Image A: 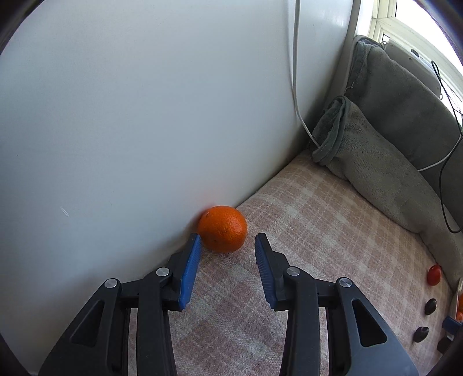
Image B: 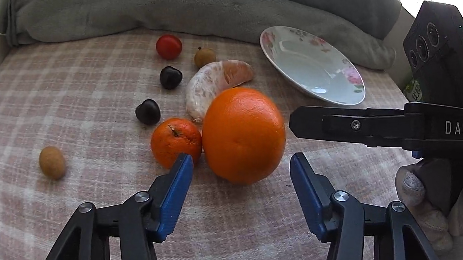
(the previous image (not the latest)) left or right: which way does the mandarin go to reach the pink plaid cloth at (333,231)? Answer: right
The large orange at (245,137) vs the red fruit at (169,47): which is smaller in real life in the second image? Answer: the red fruit
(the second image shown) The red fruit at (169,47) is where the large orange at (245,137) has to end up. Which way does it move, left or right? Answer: left
